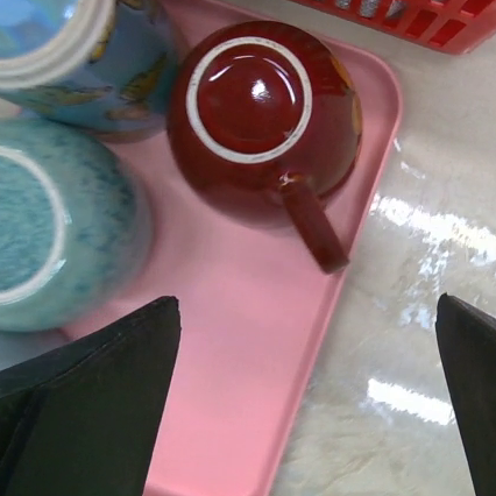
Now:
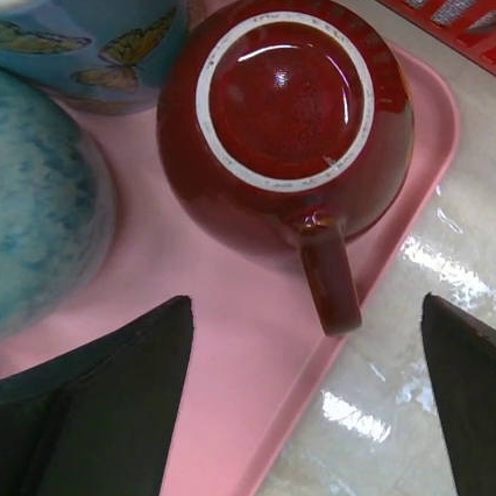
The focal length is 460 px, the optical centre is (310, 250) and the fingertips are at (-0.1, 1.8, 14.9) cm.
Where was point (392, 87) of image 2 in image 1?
[332, 76]
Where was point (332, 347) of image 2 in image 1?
[334, 286]
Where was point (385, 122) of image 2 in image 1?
[333, 103]
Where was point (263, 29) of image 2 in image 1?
[225, 53]
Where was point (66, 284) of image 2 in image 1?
[125, 263]
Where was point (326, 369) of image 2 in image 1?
[333, 307]
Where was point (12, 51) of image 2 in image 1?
[64, 106]
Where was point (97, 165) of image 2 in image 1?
[132, 178]
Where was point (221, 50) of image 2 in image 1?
[199, 74]
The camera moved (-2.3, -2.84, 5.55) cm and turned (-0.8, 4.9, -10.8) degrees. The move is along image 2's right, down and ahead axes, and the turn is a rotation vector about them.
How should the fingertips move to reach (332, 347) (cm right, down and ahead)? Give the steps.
Match in image 1: (334, 286)
Lens distortion: small
With the camera's turn undone = (334, 286) rotated by (0.8, -4.9, 10.8) degrees = (288, 280)
Shift in y = 280 − 347 = -67 px
Pixels from centre = 280 − 250 = 30 px
Depth = (focal length × move down − pixels from centre × move ahead) ÷ shift = (460 × (-2.84) − 30 × 5.55) ÷ (-67) = (-1306.4 − 166.5) ÷ (-67) = -1472.9 ÷ (-67) = 22.0 cm
Right of the camera = (x − centre x) × depth ÷ focal length = (332 − 310) × 22.0 ÷ 460 = 1.1 cm
Down from the camera = (y − centre y) × depth ÷ focal length = (347 − 250) × 22.0 ÷ 460 = 4.6 cm
Offset = (right, down, depth) − fingertips = (1.1, 4.6, 22.0) − (-0.1, 1.8, 14.9) = (1.2, 2.8, 7.1) cm
Would the fingertips close on that exact spot? no
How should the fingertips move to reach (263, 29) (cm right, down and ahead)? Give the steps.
Match in image 1: (225, 53)
Lens distortion: small
With the camera's turn undone = (225, 53) rotated by (0.8, -4.9, 10.8) degrees = (223, 26)
Shift in x = 223 − 263 = -40 px
Pixels from centre = 223 − 310 = -87 px
Depth = (focal length × move right − pixels from centre × move ahead) ÷ shift = (460 × (-2.3) − (-87) × 5.55) ÷ (-40) = (-1058 − (-482.85)) ÷ (-40) = -575.15 ÷ (-40) = 14.4 cm
Right of the camera = (x − centre x) × depth ÷ focal length = (263 − 310) × 14.4 ÷ 460 = -1.5 cm
Down from the camera = (y − centre y) × depth ÷ focal length = (29 − 250) × 14.4 ÷ 460 = -6.9 cm
Offset = (right, down, depth) − fingertips = (-1.5, -6.9, 14.4) − (-0.1, 1.8, 14.9) = (-1.4, -8.7, -0.5) cm
Would the fingertips close on that exact spot? no
